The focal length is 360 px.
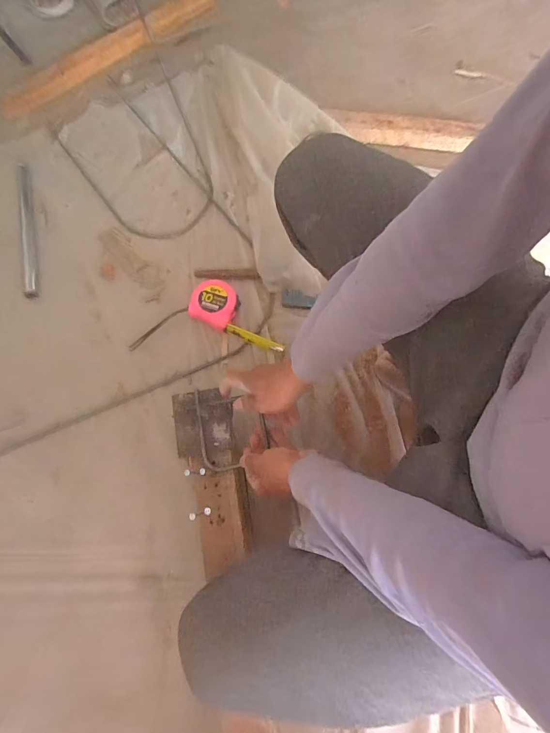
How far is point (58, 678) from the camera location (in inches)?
19.76

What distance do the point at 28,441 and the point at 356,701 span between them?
23.28 inches

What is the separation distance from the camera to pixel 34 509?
1.894 feet

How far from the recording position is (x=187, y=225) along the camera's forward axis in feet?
2.507

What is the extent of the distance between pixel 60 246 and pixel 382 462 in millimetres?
752

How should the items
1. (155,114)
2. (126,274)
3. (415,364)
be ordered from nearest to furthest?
(415,364), (126,274), (155,114)

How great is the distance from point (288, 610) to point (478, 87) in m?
1.222

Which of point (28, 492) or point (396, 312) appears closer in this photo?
point (396, 312)

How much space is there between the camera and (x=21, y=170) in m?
0.776

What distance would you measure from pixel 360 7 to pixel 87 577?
1.425 meters

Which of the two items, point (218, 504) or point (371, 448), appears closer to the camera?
point (218, 504)

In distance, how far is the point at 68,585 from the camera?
53.5cm

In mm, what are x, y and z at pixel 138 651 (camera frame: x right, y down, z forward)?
(-190, 399, 507)

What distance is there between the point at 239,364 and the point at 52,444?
0.343 m

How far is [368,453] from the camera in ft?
1.945

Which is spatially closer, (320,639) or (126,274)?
(320,639)

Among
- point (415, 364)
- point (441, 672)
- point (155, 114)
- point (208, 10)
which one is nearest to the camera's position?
point (441, 672)

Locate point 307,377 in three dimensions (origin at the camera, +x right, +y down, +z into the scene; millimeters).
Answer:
(38, 13, 423)

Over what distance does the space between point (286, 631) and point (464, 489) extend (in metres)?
0.202

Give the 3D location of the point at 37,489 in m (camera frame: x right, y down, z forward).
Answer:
(-0.385, 0.200, 0.589)

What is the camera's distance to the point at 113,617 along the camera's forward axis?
522 millimetres

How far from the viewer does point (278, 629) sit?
0.321 m

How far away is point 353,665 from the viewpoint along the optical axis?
29.7 centimetres
